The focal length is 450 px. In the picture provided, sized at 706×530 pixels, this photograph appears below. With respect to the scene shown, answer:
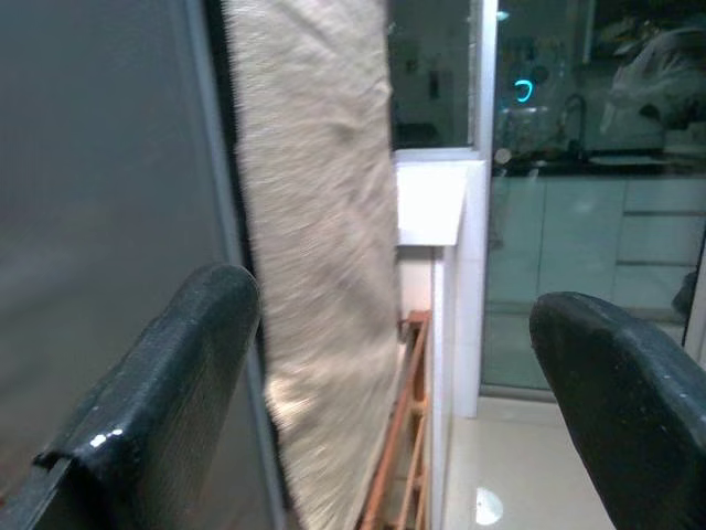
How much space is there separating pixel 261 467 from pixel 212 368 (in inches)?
10.20

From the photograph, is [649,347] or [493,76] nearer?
[649,347]

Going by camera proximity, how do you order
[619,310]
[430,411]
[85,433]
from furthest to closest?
1. [430,411]
2. [619,310]
3. [85,433]

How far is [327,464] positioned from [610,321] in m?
0.325

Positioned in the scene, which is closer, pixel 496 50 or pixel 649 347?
pixel 649 347

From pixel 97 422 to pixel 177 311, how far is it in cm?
2.4

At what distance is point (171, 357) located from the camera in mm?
63

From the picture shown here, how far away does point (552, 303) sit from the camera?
0.302ft

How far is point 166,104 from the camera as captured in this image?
232 mm

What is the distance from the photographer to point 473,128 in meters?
1.109

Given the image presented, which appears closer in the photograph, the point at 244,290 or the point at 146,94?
the point at 244,290

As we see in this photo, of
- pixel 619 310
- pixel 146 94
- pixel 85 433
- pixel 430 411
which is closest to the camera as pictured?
pixel 85 433

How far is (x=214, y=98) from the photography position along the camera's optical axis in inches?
9.69

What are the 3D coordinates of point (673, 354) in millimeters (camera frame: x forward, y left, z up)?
(67, -47, -12)

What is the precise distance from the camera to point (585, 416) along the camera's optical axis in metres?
0.080

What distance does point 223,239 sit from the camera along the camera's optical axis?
0.246 metres

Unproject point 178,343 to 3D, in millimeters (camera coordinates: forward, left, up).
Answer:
(65, 26, -10)

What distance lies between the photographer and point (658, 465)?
0.063 metres

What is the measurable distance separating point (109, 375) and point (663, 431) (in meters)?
0.078

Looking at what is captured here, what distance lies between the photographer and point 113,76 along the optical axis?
0.737 feet

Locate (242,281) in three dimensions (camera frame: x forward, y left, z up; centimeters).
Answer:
(9.3, 2.4, -0.1)

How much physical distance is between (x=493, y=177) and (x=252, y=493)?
111.3 cm
